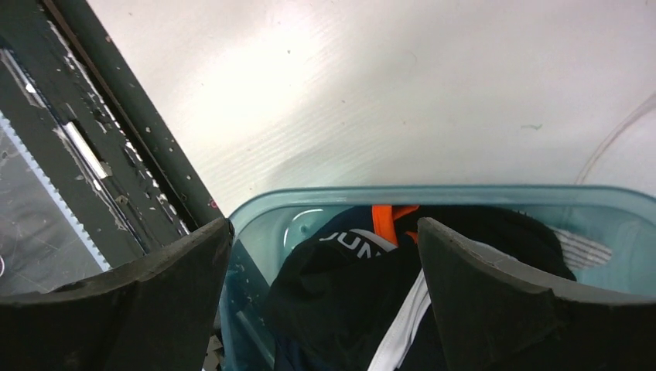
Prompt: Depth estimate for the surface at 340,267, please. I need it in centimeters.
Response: ~26.0 cm.

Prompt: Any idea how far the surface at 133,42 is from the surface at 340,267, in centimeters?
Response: ~30.6 cm.

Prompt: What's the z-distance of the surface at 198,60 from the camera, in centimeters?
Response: ~33.3 cm.

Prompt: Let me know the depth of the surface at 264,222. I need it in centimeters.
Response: ~35.6 cm.

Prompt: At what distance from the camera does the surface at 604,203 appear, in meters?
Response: ~0.223 m.

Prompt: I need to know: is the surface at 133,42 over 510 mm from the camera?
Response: Nope.

